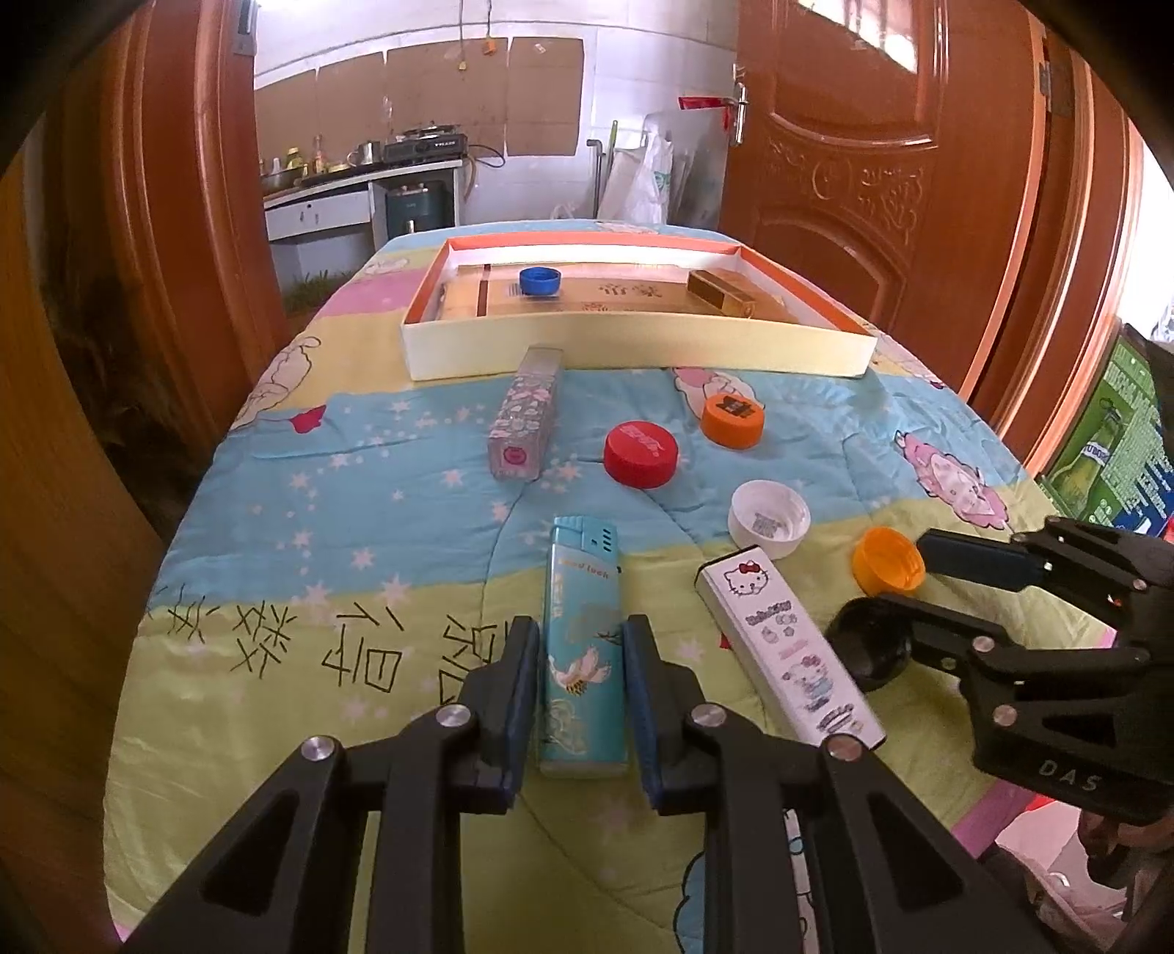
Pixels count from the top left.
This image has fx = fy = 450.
Prompt: If this image were a map with north pointing up, which of the teal lighter or the red cap seen at (640, 453) would lie further north?
Response: The red cap

Prompt: If the arm is centered on the white cap seen at (769, 511) and needs to be centered on the teal lighter, does it move right or left in the camera view?
Response: Left

Prompt: Suppose a depth sensor read the teal lighter as exactly as far away as the blue cap seen at (540, 281), and the reading for the blue cap seen at (540, 281) was accurate. Was the reading for the teal lighter too low or too high?
Response: Too high

Prompt: Ranked by vertical place in the image, with rank 1 nearest the top edge, which of the red cap seen at (640, 453) or the teal lighter has the lower-numbered rank?
Response: The red cap

Prompt: Numbering the items starting from the image's right edge, which gets number 1, the teal lighter or the white cap seen at (769, 511)?
Response: The white cap

Prompt: Would a gripper entering from the right border of the photo reach the white Hello Kitty box seen at (789, 654) sooner than one entering from the left border?
Response: Yes

